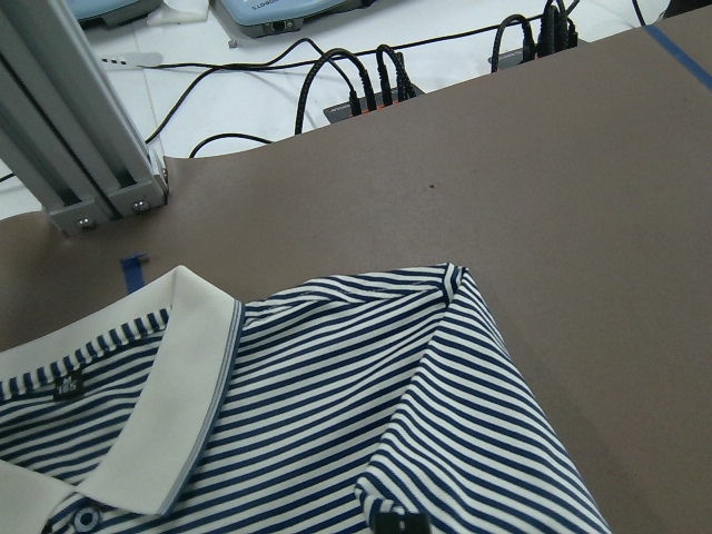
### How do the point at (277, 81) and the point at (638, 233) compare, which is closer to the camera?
point at (638, 233)

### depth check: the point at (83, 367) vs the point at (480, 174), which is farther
point at (480, 174)

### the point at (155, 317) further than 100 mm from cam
Yes

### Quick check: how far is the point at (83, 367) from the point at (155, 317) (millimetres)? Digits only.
43

